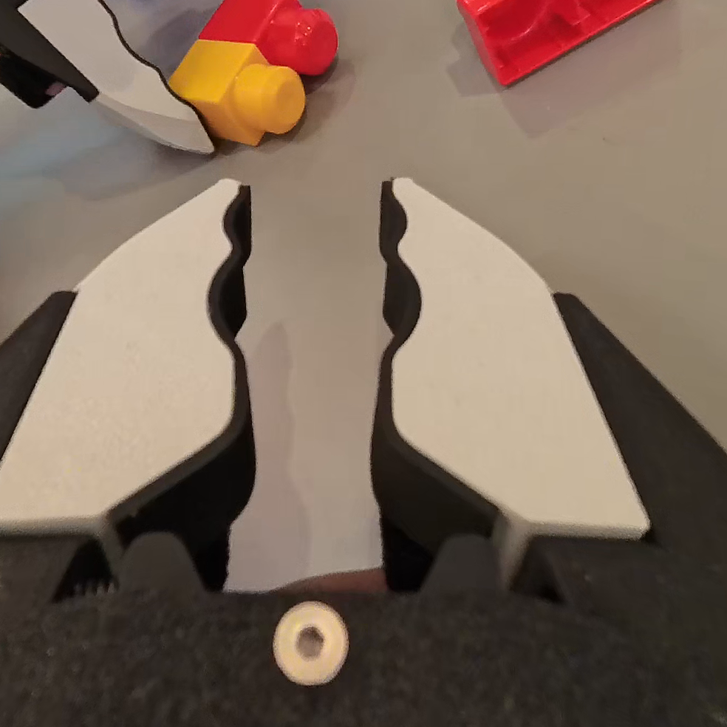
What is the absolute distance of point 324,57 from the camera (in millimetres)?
229

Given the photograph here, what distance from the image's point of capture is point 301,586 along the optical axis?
0.179 metres

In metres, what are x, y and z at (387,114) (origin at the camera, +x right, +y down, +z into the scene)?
(0.010, -0.099, 0.220)

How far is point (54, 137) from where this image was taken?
0.322 metres

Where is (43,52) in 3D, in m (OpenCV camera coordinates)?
(-0.120, -0.116, 0.195)

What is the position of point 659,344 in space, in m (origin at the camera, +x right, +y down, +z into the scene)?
(0.074, -0.007, 0.159)

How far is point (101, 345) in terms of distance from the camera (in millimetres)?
82

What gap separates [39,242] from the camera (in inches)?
11.37

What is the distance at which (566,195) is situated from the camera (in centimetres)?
18.0

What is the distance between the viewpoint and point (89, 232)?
274 mm

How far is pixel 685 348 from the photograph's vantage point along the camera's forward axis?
156 mm

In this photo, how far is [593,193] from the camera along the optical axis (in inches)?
6.97
